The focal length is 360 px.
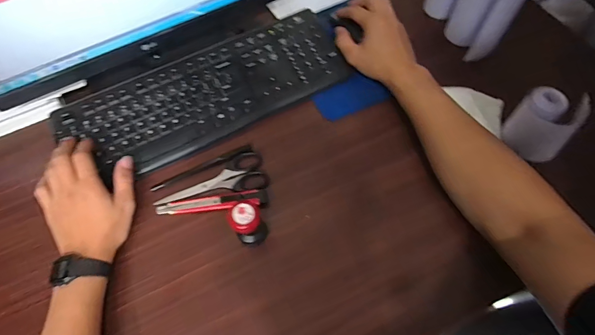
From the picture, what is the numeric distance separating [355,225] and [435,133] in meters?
0.152

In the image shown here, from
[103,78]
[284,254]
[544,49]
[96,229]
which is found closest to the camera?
[96,229]

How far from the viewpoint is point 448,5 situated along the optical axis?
1.854 ft

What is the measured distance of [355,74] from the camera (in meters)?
0.538

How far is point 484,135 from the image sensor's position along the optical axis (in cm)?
43.9

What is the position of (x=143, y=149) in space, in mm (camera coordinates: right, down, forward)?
(-221, -26, 491)

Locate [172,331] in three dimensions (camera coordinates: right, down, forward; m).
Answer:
(-0.149, 0.193, 0.420)

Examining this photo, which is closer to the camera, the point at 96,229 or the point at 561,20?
the point at 96,229

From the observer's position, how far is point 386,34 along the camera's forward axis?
50.8 centimetres

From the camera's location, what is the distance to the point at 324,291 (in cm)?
46.1

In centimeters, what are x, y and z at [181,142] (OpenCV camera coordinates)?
(-16.8, -3.6, 49.9)

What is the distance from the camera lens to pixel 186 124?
50.5 centimetres

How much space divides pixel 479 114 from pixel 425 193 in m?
0.129

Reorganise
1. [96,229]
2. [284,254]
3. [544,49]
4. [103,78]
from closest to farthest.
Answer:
[96,229]
[284,254]
[103,78]
[544,49]

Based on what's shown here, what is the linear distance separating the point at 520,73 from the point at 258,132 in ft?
1.726

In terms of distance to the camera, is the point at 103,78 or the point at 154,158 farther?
the point at 103,78

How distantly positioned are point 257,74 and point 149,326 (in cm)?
36.7

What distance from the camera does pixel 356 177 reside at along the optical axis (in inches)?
18.44

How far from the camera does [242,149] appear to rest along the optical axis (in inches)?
19.67

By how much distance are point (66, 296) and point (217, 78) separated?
34.1 cm

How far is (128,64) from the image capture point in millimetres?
572

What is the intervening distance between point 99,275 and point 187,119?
0.757 ft

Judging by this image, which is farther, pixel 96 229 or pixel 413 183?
pixel 413 183
